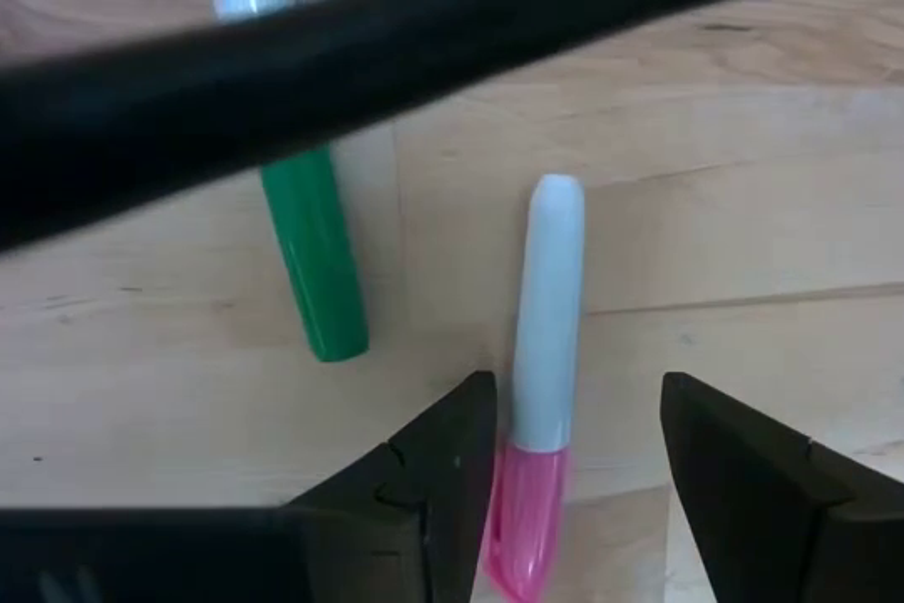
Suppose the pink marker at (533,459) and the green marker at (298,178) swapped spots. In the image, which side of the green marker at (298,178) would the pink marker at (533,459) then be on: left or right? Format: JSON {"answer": "left"}
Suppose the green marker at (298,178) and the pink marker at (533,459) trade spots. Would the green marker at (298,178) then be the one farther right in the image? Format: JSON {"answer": "yes"}
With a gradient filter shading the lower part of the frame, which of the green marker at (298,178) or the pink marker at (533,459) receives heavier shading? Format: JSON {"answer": "the pink marker"}
